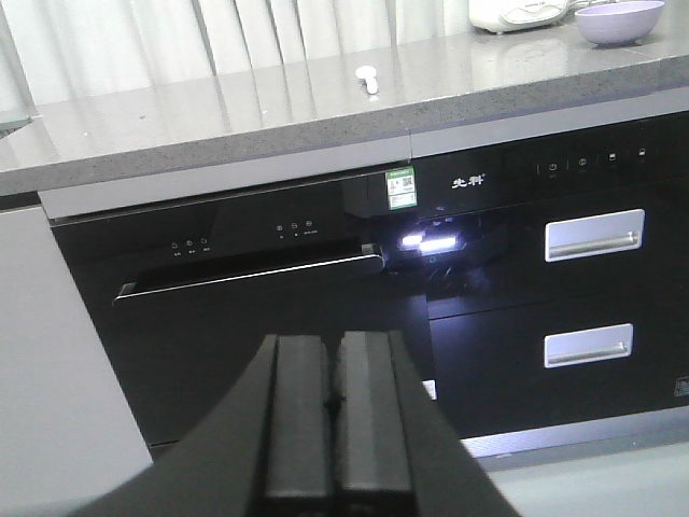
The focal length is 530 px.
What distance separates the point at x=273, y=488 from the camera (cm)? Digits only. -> 7.2
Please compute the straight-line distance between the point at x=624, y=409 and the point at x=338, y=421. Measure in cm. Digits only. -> 122.7
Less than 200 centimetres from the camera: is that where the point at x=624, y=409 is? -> yep
